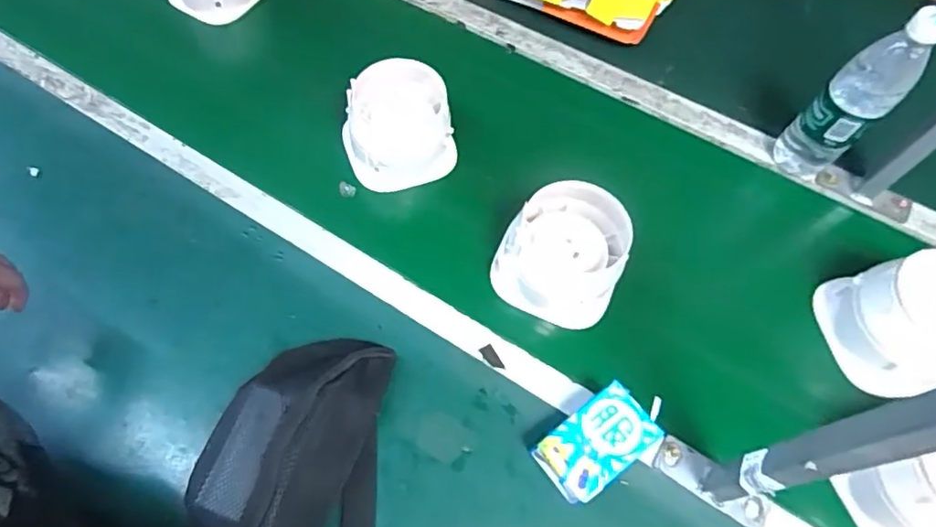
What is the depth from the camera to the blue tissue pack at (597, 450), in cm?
58.1
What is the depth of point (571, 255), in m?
0.618
